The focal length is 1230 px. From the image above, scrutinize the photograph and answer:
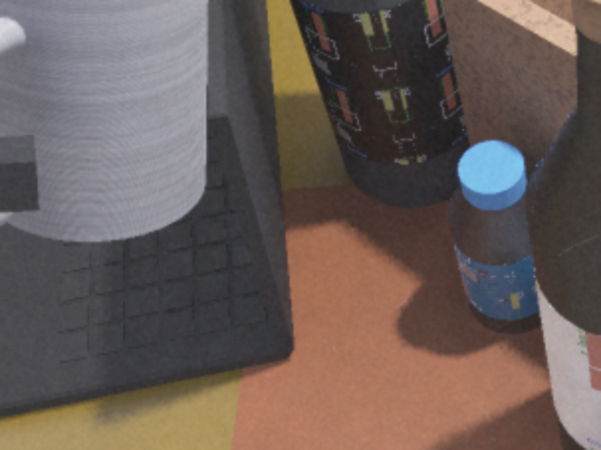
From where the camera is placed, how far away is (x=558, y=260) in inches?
16.78

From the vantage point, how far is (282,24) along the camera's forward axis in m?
0.80

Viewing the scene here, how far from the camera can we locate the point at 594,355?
46.3 cm

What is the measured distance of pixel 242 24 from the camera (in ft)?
2.02

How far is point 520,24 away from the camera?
20.45 inches

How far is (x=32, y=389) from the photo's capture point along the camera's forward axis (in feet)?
2.18
